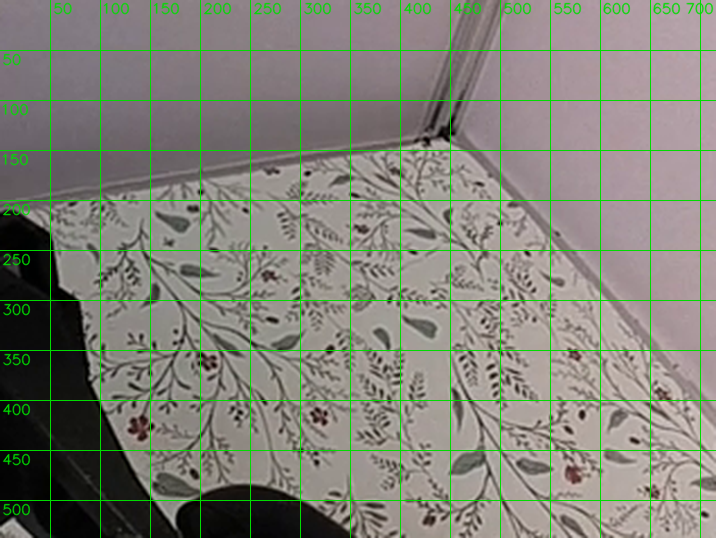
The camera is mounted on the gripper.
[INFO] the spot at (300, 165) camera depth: 0.743 m
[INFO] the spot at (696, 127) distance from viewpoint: 0.630 m
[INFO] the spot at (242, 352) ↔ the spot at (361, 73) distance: 0.364 m
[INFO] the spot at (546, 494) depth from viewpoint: 0.542 m
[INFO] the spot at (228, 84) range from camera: 0.707 m
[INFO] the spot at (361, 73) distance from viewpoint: 0.789 m
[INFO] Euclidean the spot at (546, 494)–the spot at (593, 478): 0.048 m
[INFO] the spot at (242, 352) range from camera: 0.559 m
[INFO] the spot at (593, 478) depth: 0.563 m
